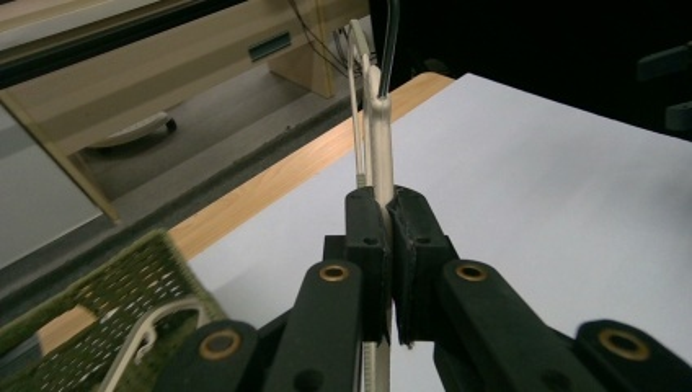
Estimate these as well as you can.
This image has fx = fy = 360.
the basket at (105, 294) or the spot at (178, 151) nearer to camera The basket at (105, 294).
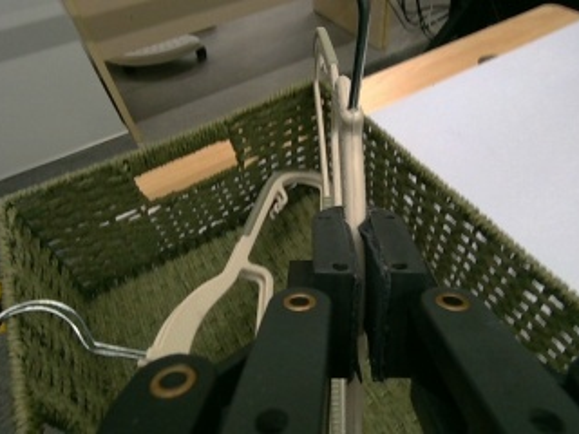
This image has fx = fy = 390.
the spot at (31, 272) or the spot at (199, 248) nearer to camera The spot at (31, 272).
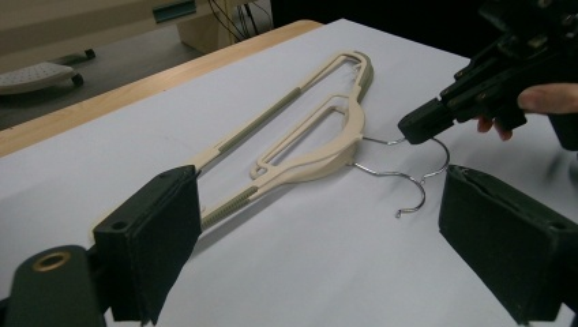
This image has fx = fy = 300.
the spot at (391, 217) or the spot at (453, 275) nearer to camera The spot at (453, 275).
